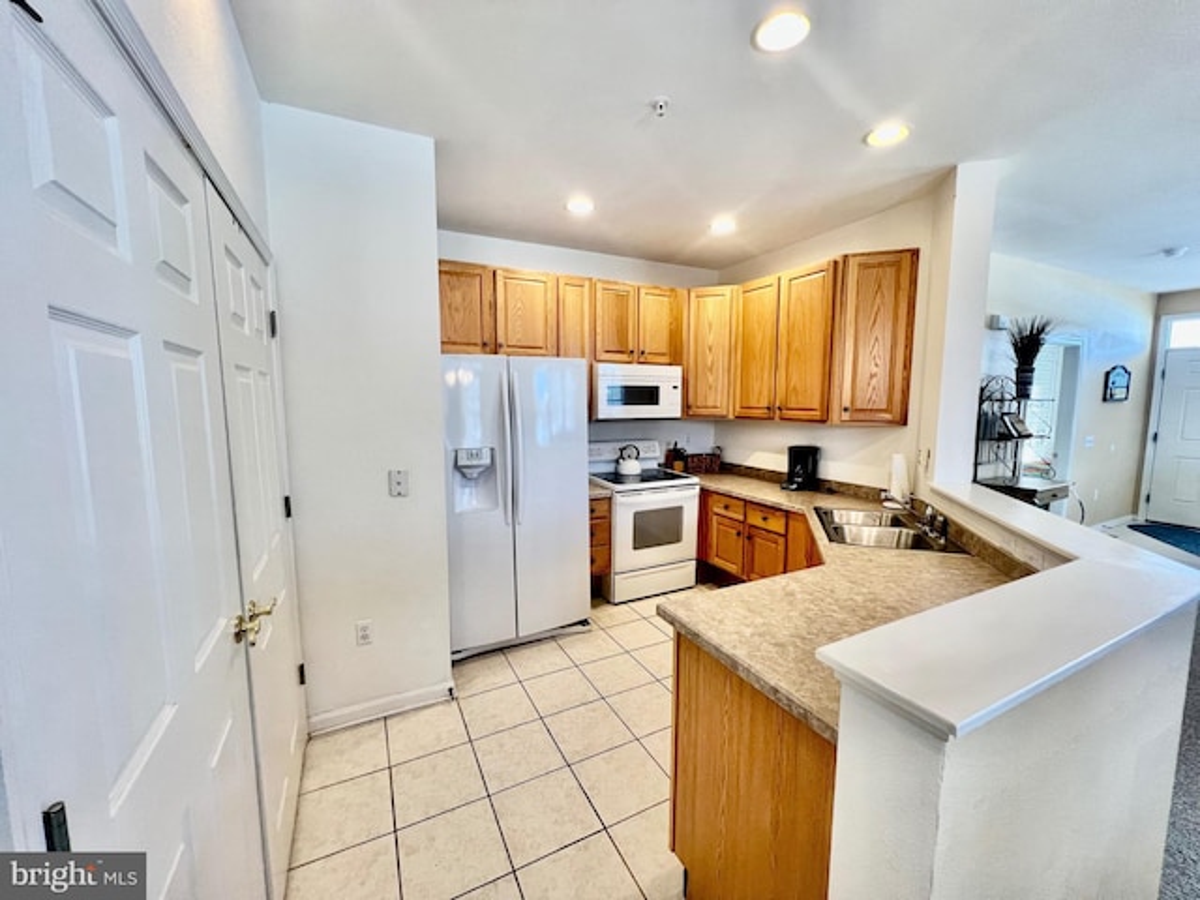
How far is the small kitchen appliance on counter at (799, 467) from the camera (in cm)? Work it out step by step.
Endpoints: (802, 444), (802, 490)
Real span ≈ 33.6 cm
Span in pixels = 490 - 444 = 46 px
Focal length ≈ 470 px
Depth = focal length × real span / span in pixels = 470 × 33.6 / 46 = 343.3 cm
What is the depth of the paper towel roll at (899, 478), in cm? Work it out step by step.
Endpoints: (903, 454), (899, 502)
Real span ≈ 28.0 cm
Span in pixels = √((903 - 899)² + (502 - 454)²) = 48 px
Depth = focal length × real span / span in pixels = 470 × 28.0 / 48 = 274.2 cm
